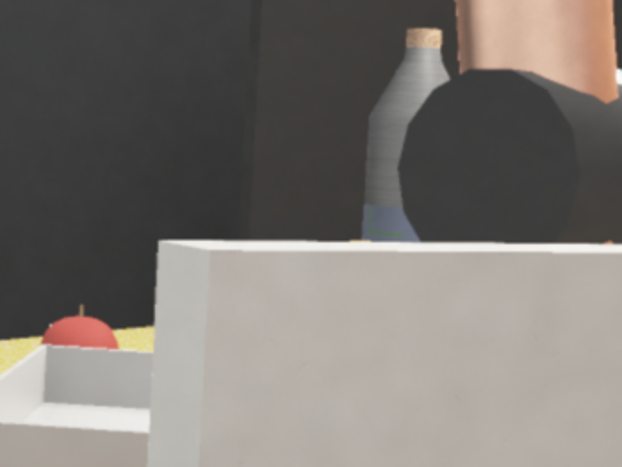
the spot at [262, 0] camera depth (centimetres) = 237
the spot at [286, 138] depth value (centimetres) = 242
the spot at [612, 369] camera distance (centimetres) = 34
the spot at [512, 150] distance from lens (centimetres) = 70
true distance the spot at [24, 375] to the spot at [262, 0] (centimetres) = 148
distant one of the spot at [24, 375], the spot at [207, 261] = spot at [24, 375]
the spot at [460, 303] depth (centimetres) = 31
